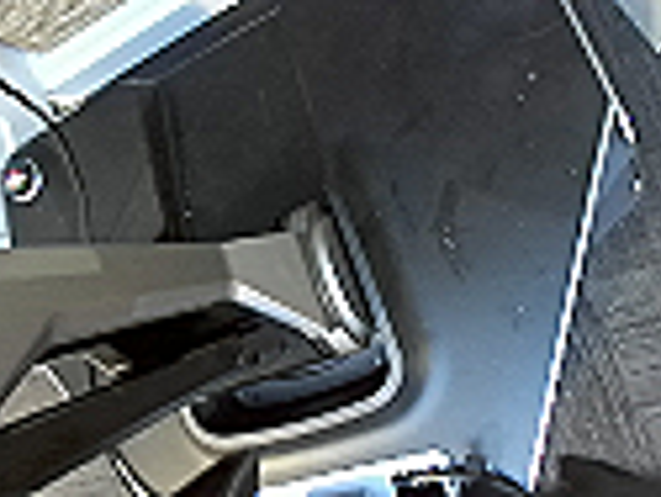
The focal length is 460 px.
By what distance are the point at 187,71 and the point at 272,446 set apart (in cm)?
43.3

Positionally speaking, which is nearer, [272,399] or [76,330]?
[76,330]

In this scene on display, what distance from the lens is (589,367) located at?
624 millimetres

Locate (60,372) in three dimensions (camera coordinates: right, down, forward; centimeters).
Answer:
(-30.4, 14.0, 51.7)

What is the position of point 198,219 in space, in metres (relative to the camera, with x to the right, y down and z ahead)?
(-0.145, -0.032, 0.506)

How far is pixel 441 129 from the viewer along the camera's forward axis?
1.314 feet

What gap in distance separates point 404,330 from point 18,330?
0.303 m

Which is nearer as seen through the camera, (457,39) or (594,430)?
(457,39)

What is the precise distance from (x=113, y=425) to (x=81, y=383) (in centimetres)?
40.1

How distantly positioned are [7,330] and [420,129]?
1.140ft

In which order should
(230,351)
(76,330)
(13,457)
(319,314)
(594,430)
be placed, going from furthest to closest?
(594,430)
(319,314)
(230,351)
(76,330)
(13,457)

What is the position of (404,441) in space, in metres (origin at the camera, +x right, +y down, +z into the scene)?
(0.062, 0.163, 0.386)

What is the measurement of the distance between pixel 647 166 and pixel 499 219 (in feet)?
1.190

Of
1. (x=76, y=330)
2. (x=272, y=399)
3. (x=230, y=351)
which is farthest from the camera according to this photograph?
(x=272, y=399)

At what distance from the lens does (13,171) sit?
0.555 metres

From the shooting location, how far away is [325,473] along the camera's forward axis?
40.5 cm

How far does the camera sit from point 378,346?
1.382 feet

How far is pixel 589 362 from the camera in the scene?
624 mm

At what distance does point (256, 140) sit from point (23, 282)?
37.5 centimetres

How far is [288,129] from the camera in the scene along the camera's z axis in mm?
486

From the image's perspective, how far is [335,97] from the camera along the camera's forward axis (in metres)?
0.439

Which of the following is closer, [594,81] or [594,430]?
[594,81]

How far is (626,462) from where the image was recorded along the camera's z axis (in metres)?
0.608
